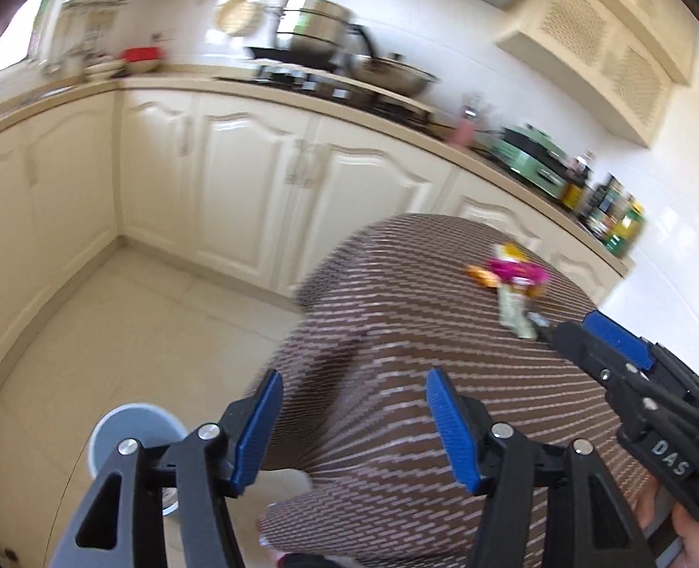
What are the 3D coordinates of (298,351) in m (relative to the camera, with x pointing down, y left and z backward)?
(0.068, 0.052, -0.288)

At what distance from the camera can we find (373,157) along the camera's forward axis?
741 millimetres

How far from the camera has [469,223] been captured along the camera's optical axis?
479mm

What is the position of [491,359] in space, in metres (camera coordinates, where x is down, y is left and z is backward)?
(0.063, -0.120, -0.223)

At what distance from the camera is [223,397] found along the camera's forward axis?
78.3cm

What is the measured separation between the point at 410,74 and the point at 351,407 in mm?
941

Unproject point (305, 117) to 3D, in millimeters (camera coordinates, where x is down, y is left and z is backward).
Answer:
(-449, 120, -696)

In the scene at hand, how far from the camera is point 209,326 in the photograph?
961 mm

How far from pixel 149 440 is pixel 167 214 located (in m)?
0.80

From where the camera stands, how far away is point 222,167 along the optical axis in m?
0.81

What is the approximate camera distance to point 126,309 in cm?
86.7

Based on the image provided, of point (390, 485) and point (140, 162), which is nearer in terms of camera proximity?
point (390, 485)

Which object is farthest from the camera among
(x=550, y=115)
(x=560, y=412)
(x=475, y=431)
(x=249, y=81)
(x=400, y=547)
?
(x=550, y=115)

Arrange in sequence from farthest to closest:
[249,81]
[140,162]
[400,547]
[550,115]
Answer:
[550,115], [140,162], [249,81], [400,547]

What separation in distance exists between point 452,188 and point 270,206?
1.795ft

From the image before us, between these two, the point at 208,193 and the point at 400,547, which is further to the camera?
the point at 208,193

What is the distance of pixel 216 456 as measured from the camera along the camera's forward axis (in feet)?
0.21

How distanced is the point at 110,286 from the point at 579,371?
1404mm

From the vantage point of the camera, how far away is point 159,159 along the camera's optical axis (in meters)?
0.81

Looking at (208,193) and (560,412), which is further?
(208,193)

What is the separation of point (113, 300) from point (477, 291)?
119.6 centimetres

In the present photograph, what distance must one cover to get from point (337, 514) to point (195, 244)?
41.71 inches

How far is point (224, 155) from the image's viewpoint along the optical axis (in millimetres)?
787
